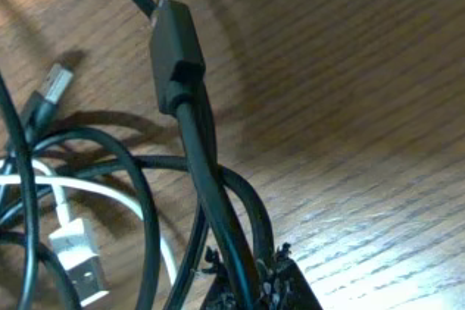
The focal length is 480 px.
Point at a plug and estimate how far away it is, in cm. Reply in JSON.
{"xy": [74, 237], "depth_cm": 17.2}
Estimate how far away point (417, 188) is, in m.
0.151
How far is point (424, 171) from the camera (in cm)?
15.1
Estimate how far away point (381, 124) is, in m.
0.153
